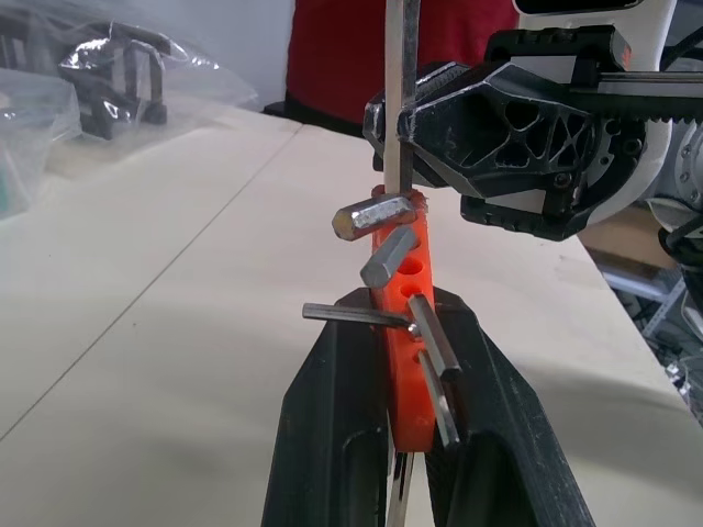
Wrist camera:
Operator: Which sits closer to the camera, the spot at pixel (x=168, y=283) or the spot at pixel (x=146, y=157), in this frame? Reply in plain English.
Robot: The spot at pixel (x=168, y=283) sits closer.
Operator: What's the z-distance of the spot at pixel (x=562, y=467) from the camera? I need it in millimeters. Reply in plain English.
Robot: 58 mm from the camera.
Operator: How far does the spot at pixel (x=682, y=233) lie from the point of view of this shot? I need it in millimeters. Reply in plain English.
Robot: That's 232 mm.
Operator: What's the distance to the spot at pixel (x=38, y=73) from the camera position? I need it in millimeters. Reply in plain English.
Robot: It's roughly 380 mm from the lens.
